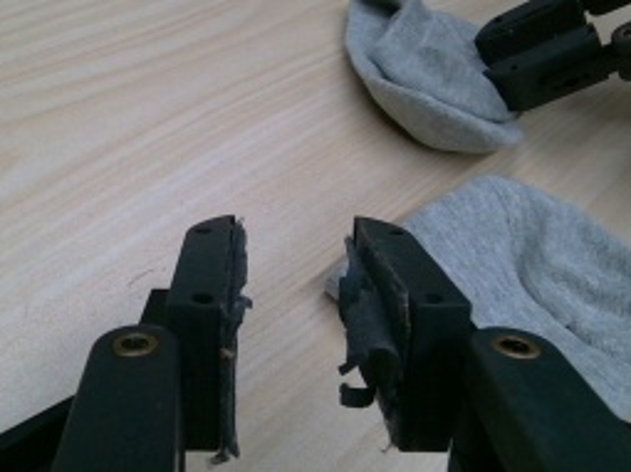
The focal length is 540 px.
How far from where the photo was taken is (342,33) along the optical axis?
246 millimetres

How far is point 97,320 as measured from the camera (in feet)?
0.462

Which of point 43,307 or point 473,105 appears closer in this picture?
point 43,307

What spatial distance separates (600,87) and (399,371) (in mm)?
251

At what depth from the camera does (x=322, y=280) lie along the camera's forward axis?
0.555 feet

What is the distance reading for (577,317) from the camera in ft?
0.583

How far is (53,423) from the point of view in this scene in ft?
0.208

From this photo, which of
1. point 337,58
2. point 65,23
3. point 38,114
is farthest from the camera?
point 337,58

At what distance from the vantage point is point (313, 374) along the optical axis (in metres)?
0.151

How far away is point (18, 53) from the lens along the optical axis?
186mm

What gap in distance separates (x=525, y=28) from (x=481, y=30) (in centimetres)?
1.8

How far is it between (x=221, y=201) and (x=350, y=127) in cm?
6.5

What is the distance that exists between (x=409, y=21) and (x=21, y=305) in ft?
0.624

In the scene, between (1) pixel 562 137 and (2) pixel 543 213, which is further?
(1) pixel 562 137

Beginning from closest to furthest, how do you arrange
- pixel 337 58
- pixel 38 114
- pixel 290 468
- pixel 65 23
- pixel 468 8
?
pixel 290 468
pixel 38 114
pixel 65 23
pixel 337 58
pixel 468 8

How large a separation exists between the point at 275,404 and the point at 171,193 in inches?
2.93

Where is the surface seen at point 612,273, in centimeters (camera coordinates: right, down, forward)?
(9.4, 1.2, 18.5)

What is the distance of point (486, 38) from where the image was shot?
237 mm

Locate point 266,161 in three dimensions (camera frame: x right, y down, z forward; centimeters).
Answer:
(-1.8, -2.6, 19.0)

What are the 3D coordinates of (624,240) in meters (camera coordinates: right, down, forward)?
(0.116, 0.002, 0.218)

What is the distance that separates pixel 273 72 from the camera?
21.8cm

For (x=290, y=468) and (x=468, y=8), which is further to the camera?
(x=468, y=8)

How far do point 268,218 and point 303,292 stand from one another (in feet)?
0.094
